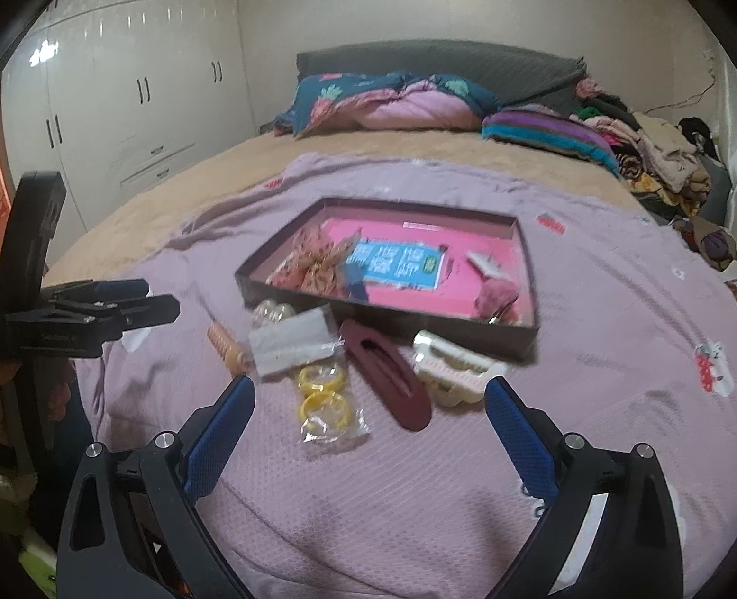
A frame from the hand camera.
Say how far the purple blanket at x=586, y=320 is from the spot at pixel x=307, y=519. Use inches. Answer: roughly 12.4 inches
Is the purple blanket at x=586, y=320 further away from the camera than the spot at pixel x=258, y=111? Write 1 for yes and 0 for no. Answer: 0
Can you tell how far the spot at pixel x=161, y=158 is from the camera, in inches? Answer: roughly 65.9 inches
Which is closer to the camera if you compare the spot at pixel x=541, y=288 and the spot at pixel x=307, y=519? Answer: the spot at pixel x=307, y=519
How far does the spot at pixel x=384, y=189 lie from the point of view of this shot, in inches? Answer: roughly 20.8 inches
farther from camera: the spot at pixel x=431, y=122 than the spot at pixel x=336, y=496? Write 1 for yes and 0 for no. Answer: 1
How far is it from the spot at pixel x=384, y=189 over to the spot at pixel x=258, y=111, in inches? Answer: roughly 107.5 inches
